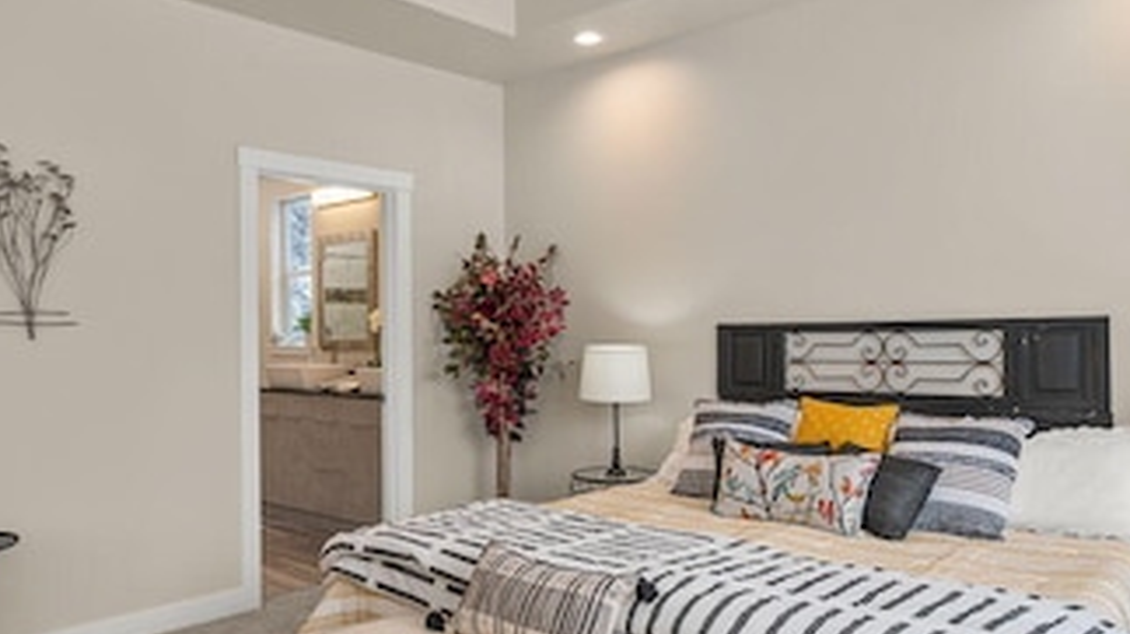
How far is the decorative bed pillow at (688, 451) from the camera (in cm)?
384.5
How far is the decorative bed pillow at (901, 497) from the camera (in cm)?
297.3
